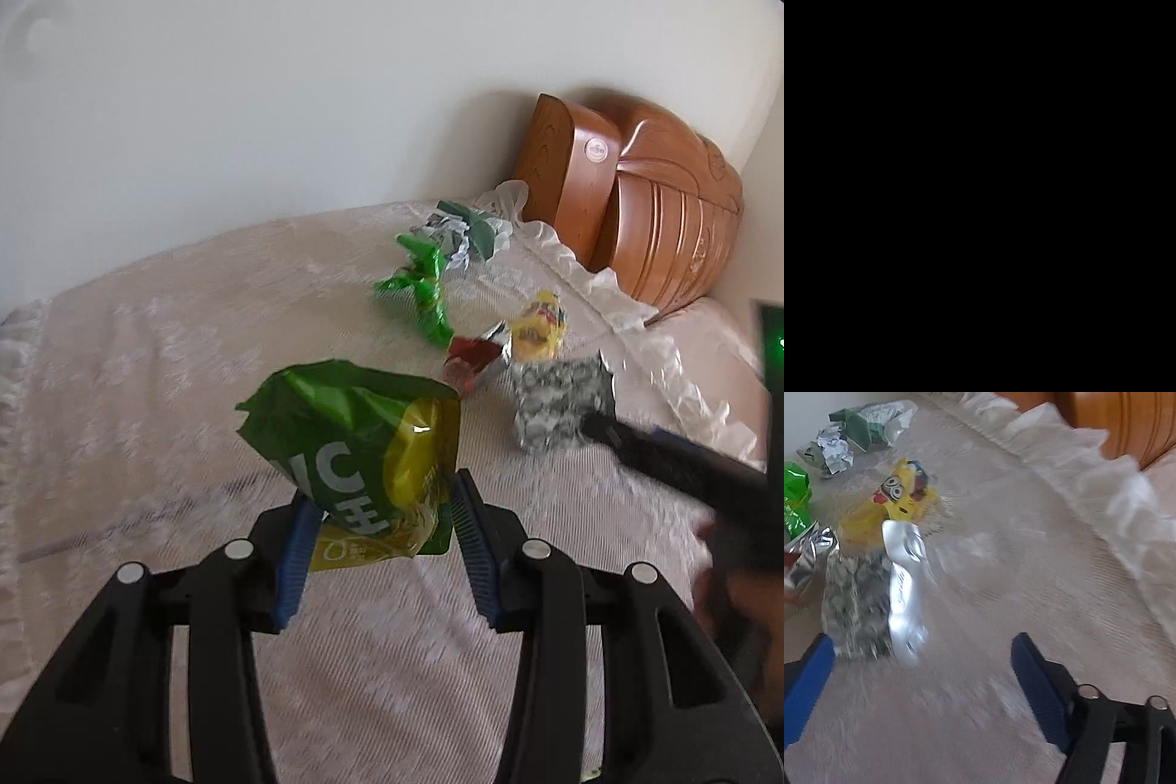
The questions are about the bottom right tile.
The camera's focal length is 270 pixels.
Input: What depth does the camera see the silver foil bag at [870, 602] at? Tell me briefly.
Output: 0.162 metres or so.
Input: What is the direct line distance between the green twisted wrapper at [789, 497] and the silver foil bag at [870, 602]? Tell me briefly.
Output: Just about 0.125 metres.
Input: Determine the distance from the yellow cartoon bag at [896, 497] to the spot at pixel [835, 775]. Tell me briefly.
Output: ~0.193 metres
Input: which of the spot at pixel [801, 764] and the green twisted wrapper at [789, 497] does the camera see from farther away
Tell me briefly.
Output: The green twisted wrapper at [789, 497], it's more distant.
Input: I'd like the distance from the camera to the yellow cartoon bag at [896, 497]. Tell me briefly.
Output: The camera is 0.172 metres from the yellow cartoon bag at [896, 497].
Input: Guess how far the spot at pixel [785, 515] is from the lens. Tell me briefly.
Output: 0.175 metres from the camera.
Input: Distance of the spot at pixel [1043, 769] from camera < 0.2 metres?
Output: yes
